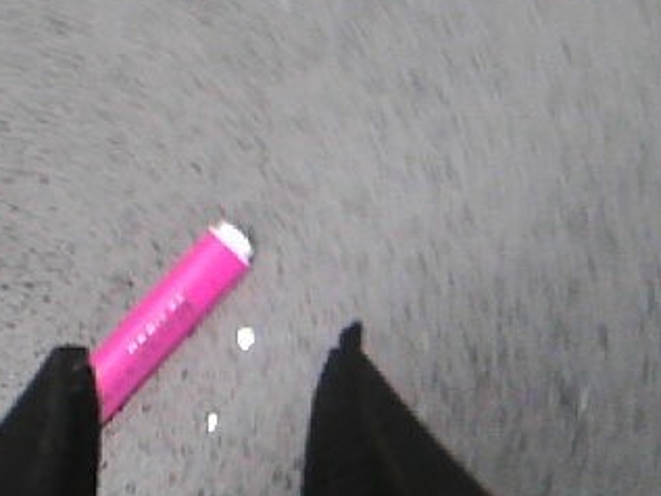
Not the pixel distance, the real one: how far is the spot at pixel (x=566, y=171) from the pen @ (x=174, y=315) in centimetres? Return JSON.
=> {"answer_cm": 11.4}
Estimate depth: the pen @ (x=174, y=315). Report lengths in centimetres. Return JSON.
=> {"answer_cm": 28.3}
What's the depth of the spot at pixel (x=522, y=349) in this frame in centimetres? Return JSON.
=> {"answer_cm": 27.2}
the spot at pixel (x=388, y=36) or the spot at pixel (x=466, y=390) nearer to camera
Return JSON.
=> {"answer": "spot at pixel (x=466, y=390)"}
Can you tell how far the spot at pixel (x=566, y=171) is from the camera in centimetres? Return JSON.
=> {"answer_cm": 29.0}
